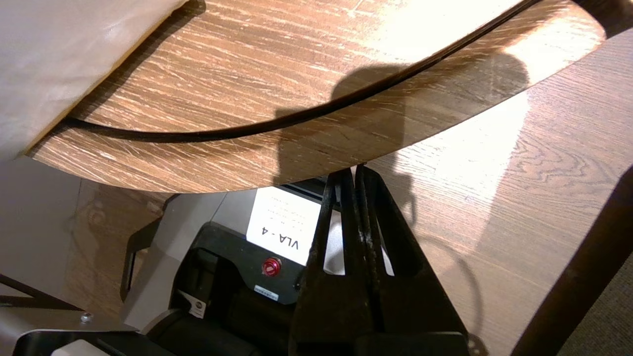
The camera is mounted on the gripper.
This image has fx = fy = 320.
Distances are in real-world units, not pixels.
The Euclidean distance from the point at [436, 254] to the point at [486, 164] measures 8.8 inches.
The estimated depth of the point at [425, 183] from the camera is 27.7 inches.
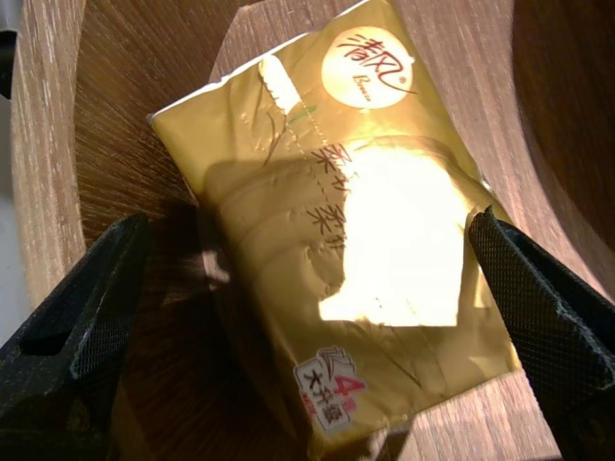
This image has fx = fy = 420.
The Euclidean distance from the point at [36, 163] to the point at [530, 286] measures 4.9 inches.
The estimated depth of the point at [530, 286] from the camera is 3.3 inches.
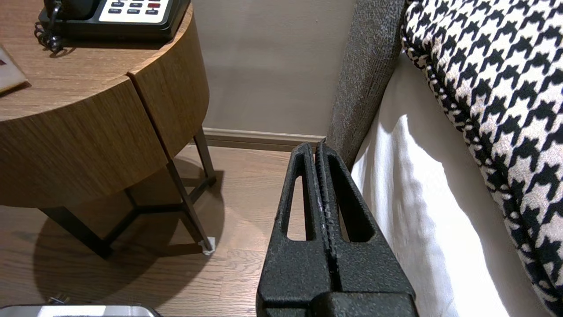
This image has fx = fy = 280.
The Euclidean distance from the point at [455, 284] to the point at [251, 301] measures 25.7 inches.
The estimated depth of the point at [478, 76] from the camera is 8.9 inches.
